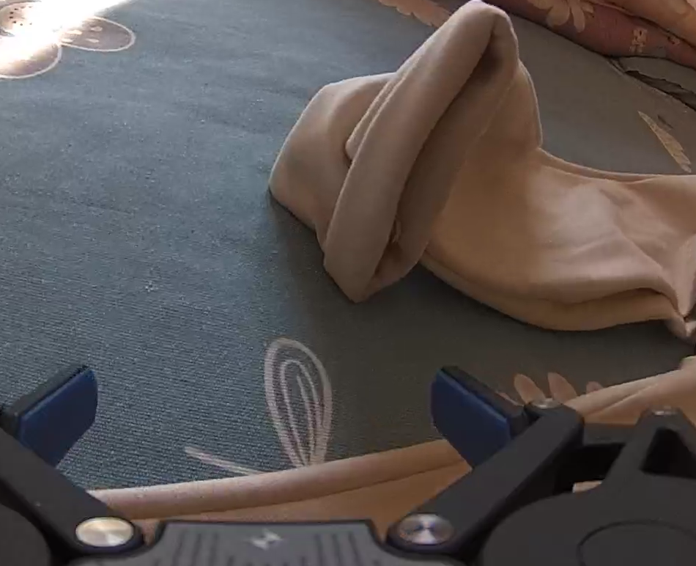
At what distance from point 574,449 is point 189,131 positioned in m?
0.266

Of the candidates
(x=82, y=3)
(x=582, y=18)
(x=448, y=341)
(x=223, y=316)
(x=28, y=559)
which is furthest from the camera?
(x=582, y=18)

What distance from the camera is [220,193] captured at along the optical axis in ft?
0.870

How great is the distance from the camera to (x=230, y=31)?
402 millimetres

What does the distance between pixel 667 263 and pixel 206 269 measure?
0.349 m

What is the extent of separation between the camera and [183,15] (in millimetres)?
396

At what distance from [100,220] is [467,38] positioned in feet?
0.565

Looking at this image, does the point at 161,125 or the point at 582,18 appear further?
the point at 582,18

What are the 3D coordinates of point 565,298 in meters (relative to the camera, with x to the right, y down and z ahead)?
(0.119, 0.010, 0.283)

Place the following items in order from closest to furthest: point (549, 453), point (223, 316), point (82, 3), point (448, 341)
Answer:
1. point (549, 453)
2. point (223, 316)
3. point (448, 341)
4. point (82, 3)

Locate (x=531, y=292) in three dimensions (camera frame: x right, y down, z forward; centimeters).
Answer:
(9.7, 0.6, 27.6)

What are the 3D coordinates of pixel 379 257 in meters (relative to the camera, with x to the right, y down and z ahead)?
(0.014, -0.011, 0.236)

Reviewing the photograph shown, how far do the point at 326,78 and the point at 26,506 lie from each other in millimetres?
379

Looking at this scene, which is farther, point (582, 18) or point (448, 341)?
point (582, 18)

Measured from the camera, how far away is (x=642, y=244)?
379 millimetres

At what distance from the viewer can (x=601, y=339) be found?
1.000 feet

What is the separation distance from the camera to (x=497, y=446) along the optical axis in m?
0.114

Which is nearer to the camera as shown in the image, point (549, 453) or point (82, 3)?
point (549, 453)

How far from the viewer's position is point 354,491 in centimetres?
18.1

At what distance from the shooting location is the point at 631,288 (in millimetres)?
295

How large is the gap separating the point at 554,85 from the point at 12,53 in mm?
575

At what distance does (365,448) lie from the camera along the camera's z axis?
0.663 feet

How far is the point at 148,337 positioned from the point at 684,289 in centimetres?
37.2
